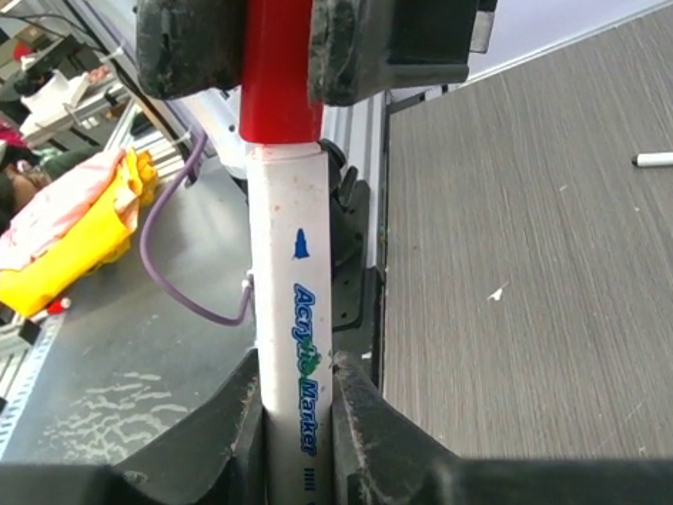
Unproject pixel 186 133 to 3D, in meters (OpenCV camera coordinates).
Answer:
(-0.215, -0.169, 0.879)

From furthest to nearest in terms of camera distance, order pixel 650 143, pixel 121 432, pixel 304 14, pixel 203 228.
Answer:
pixel 203 228, pixel 121 432, pixel 650 143, pixel 304 14

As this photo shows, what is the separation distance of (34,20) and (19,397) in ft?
1.56

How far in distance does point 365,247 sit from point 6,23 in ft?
1.83

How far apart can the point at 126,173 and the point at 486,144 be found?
0.53 meters

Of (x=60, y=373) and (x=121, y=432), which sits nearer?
(x=121, y=432)

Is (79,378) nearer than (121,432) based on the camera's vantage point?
No

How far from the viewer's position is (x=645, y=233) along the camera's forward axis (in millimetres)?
480

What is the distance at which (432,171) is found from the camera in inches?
25.83

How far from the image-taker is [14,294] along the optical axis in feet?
2.72

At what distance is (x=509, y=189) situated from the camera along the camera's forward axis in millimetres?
583

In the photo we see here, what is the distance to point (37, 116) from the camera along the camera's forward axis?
1.44 m

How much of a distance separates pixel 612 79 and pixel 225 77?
2.047 feet

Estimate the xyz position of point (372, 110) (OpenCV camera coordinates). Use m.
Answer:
(0.045, -0.177, 0.788)

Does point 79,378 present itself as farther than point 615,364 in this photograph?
Yes

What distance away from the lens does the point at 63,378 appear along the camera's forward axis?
0.72 m

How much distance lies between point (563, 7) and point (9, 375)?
833mm

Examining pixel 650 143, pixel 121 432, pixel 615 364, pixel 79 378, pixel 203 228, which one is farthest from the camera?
pixel 203 228

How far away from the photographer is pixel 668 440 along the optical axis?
372 mm

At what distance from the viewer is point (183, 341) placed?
2.161 ft

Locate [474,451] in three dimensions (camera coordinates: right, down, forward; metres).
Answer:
(0.095, 0.138, 0.424)

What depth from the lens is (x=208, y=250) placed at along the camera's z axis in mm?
766

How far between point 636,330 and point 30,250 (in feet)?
2.55
